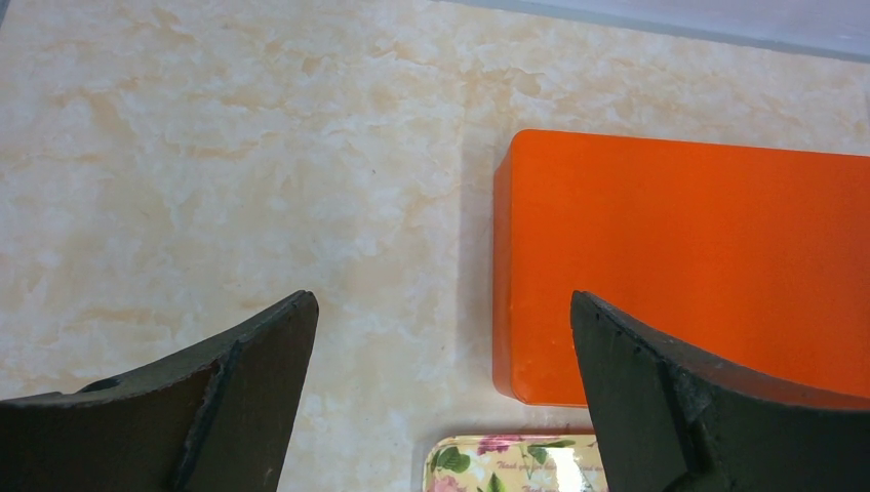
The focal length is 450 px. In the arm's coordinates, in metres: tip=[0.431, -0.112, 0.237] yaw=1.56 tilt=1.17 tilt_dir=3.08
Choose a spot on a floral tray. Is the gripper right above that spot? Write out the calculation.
Floral tray: at (475, 463)
Going straight down, the gripper lands at: (407, 347)
Error right in the image ≈ 0.054 m
Error up in the image ≈ -0.086 m
Image right, in the arm's axes = (cos(yaw), sin(yaw)) = (cos(1.56), sin(1.56)) = (0.011, 1.000)
Image up, in the arm's axes = (-sin(yaw), cos(yaw)) = (-1.000, 0.011)
Move = error right × image right + error up × image up = 0.054 × (0.011, 1.000) + (-0.086) × (-1.000, 0.011) = (0.087, 0.053) m
Target = tip + move = (0.431, -0.112) + (0.087, 0.053) = (0.518, -0.059) m
Length of the move = √(0.087² + 0.053²) = 0.102 m
Lined up (within 0.02 m)? 0.102 ≥ 0.02, so no
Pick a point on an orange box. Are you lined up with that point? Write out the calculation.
Orange box: at (711, 235)
Going straight down, the gripper lands at: (407, 347)
Error right in the image ≈ 0.221 m
Error up in the image ≈ 0.080 m
Image right, in the arm's axes = (cos(yaw), sin(yaw)) = (cos(1.56), sin(1.56)) = (0.011, 1.000)
Image up, in the arm's axes = (-sin(yaw), cos(yaw)) = (-1.000, 0.011)
Move = error right × image right + error up × image up = 0.221 × (0.011, 1.000) + 0.080 × (-1.000, 0.011) = (-0.078, 0.222) m
Target = tip + move = (0.431, -0.112) + (-0.078, 0.222) = (0.353, 0.110) m
Length of the move = √((-0.078)² + 0.222²) = 0.235 m
Lined up (within 0.02 m)? 0.235 ≥ 0.02, so no
